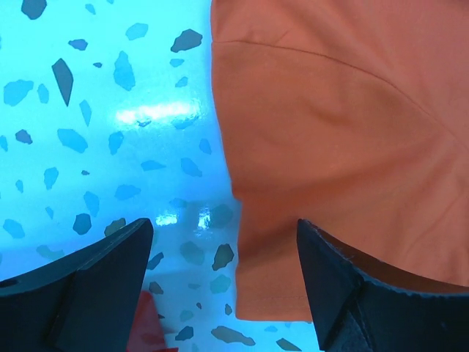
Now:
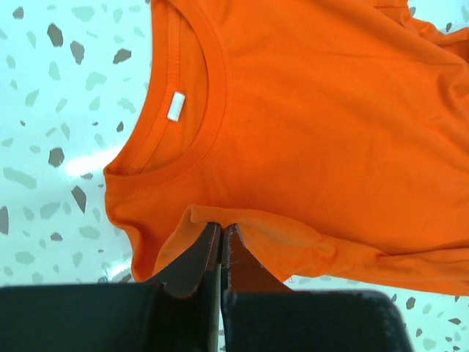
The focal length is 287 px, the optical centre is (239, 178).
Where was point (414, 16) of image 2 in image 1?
out of view
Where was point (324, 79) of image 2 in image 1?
out of view
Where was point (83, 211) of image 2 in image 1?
[66, 103]
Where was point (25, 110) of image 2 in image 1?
out of view
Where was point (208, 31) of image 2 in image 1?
out of view
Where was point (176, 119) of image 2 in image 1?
out of view
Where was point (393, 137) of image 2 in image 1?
out of view
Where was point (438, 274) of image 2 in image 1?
out of view
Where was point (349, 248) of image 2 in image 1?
out of view
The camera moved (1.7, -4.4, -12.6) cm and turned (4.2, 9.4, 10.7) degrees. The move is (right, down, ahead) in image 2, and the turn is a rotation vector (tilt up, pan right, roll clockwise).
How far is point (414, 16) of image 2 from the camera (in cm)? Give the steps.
Match in image 1: out of view, so can't triangulate
Depth by eye ≈ 30.7 cm
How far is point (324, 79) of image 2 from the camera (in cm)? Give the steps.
Match in image 1: out of view, so can't triangulate
Depth by eye ≈ 29.8 cm
